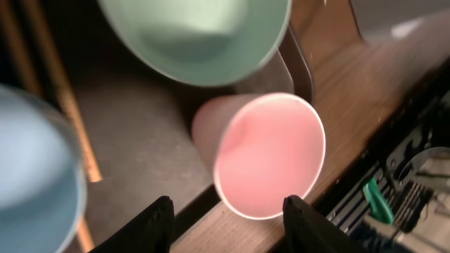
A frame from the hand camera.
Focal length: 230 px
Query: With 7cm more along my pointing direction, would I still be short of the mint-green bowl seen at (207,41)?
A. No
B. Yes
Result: B
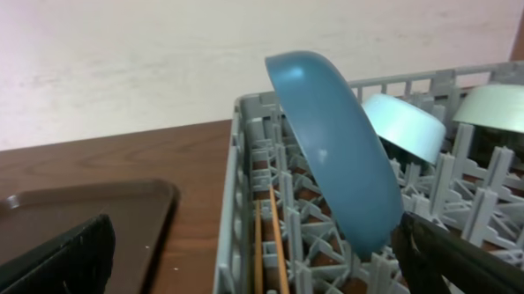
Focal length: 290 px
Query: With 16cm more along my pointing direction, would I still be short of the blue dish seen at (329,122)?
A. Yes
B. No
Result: B
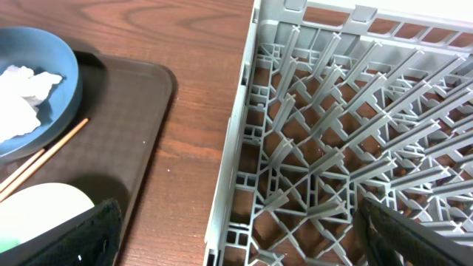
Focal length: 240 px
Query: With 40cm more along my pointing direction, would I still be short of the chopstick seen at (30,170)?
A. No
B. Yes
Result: A
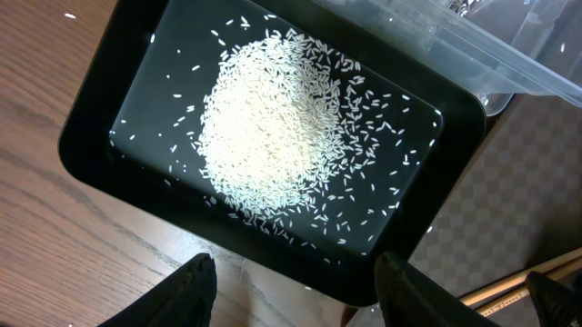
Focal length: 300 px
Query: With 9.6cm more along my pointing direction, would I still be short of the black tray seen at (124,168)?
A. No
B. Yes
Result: B
